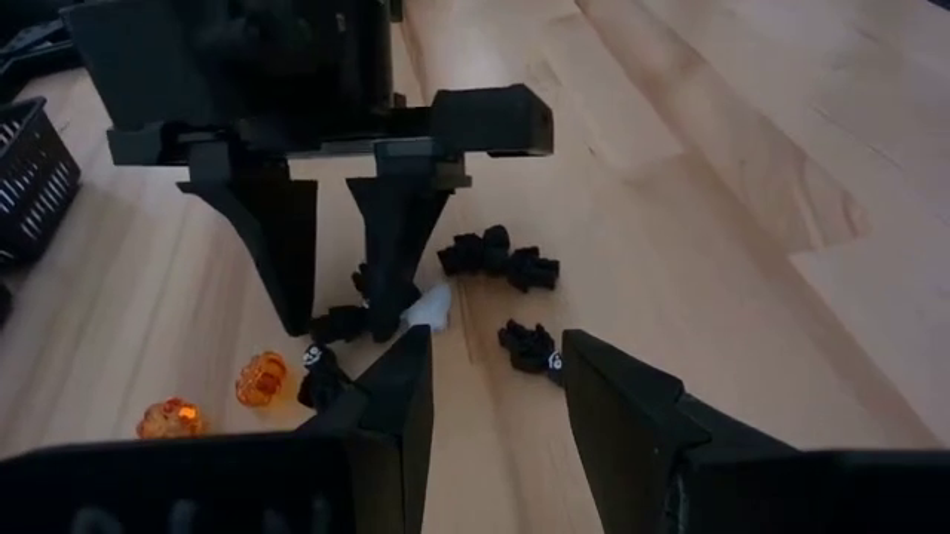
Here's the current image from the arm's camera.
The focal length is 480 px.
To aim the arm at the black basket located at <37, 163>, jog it 284 millimeters left and 18 millimeters up.
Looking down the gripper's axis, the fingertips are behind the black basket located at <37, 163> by 203 millimeters.
